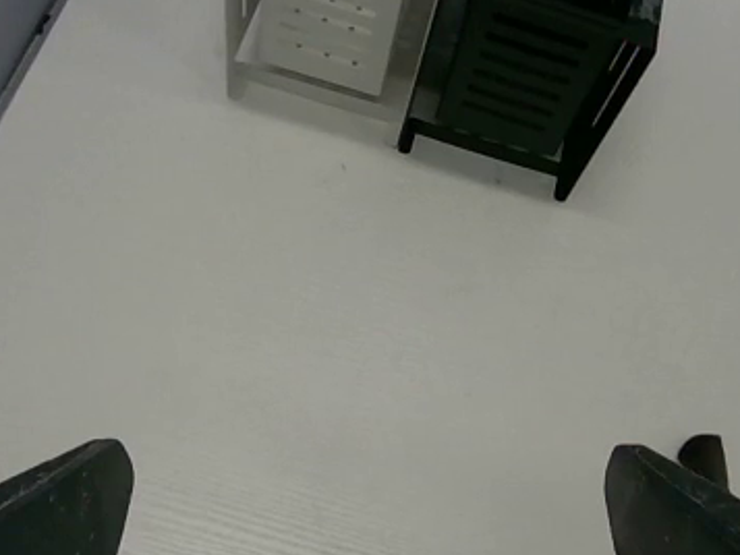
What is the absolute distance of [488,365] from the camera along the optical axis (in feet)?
1.441

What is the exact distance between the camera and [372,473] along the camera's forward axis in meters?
0.402

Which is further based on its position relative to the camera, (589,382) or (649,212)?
(649,212)

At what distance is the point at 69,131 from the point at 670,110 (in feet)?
1.254

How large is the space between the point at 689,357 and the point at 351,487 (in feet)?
0.693

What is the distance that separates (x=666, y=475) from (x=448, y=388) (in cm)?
31.3

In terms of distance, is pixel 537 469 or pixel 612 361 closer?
pixel 537 469

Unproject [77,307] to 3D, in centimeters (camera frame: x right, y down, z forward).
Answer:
(-15.2, 1.6, 42.7)

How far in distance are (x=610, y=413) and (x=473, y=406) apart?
3.03 inches

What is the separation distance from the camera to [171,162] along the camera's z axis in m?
0.479

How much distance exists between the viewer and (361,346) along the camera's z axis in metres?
0.436

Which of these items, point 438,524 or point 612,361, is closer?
point 438,524

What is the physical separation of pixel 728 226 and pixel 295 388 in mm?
294

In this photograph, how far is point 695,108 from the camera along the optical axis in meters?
0.555

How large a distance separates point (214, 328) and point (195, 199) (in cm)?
8.1

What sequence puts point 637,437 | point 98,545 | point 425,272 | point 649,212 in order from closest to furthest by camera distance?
point 98,545 → point 637,437 → point 425,272 → point 649,212

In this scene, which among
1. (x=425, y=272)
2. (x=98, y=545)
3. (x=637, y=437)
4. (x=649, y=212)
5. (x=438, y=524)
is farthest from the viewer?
(x=649, y=212)

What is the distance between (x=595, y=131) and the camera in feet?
1.486

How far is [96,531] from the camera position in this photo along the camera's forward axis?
0.132 m

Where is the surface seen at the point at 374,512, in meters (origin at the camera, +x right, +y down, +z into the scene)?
(0.002, 0.116, 0.392)

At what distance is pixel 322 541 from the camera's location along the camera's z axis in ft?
1.253

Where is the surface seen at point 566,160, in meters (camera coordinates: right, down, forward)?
(0.117, -0.069, 0.487)

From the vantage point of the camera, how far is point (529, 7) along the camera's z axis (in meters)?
0.395
